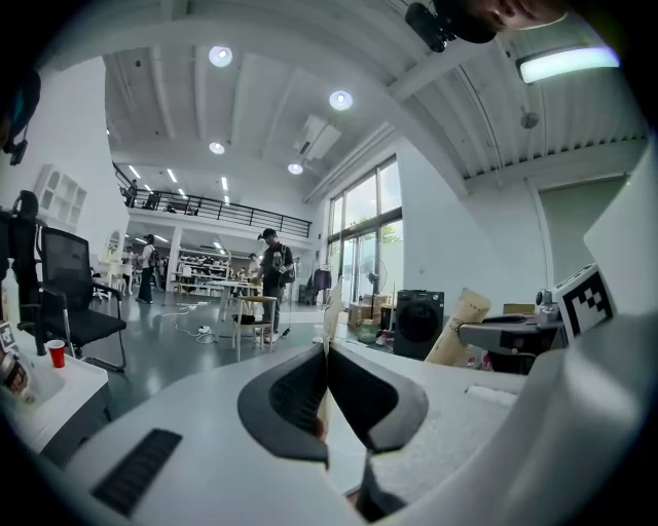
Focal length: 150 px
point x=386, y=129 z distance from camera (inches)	117.0
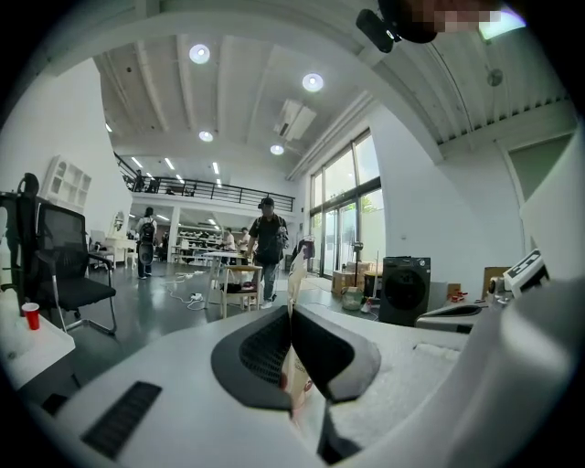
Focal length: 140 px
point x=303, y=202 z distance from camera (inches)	227.5
